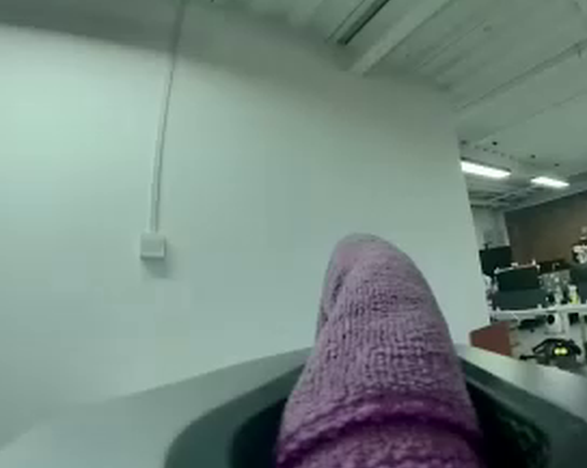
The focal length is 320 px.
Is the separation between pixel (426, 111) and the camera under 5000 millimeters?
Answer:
Yes
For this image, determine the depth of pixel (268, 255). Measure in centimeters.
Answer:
138.8
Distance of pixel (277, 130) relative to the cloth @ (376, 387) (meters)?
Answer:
1.507
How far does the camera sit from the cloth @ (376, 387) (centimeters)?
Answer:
6.9
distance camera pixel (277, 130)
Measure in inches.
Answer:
58.4
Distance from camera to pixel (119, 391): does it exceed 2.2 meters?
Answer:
No
